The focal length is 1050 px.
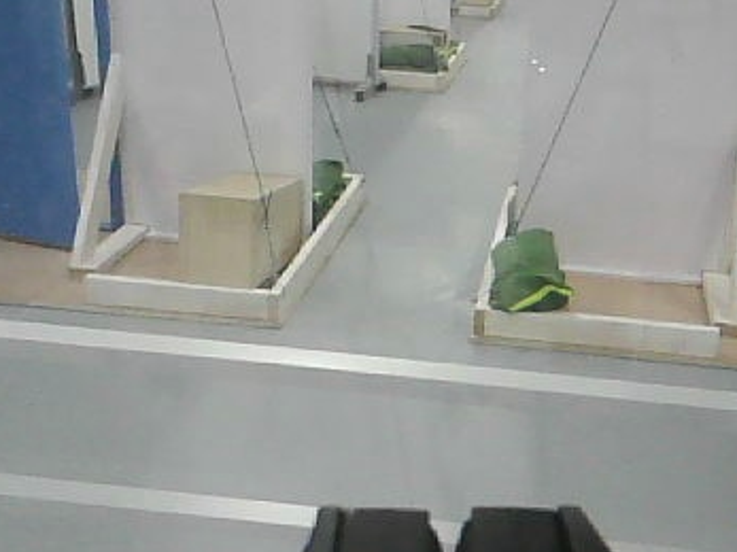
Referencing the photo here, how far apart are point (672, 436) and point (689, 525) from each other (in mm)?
37

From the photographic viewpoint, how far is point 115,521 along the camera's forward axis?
0.417 meters

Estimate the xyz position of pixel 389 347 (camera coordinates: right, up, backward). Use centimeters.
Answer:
(0.8, -2.7, -38.8)

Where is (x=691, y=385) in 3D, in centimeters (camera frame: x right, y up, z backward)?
(11.5, -3.9, -36.5)

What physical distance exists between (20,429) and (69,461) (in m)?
0.022

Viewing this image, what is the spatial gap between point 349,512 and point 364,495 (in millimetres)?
290

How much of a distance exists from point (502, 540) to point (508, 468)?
282 mm

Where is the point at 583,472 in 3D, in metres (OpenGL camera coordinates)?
(0.078, -0.072, -0.378)

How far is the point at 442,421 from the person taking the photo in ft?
1.249

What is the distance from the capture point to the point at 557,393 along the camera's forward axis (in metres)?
0.363

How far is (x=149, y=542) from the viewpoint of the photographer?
1.368ft

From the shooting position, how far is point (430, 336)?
0.395 m

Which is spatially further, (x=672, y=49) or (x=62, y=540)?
(x=62, y=540)

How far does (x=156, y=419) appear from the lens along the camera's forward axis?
398 millimetres

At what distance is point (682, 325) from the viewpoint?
385 millimetres

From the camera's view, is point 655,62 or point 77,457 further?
point 77,457

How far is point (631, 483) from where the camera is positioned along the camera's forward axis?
376mm

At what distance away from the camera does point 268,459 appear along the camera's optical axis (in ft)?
1.300

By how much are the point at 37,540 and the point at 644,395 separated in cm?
24.5

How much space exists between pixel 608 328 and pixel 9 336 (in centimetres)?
22.5

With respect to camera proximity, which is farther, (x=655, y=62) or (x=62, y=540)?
(x=62, y=540)
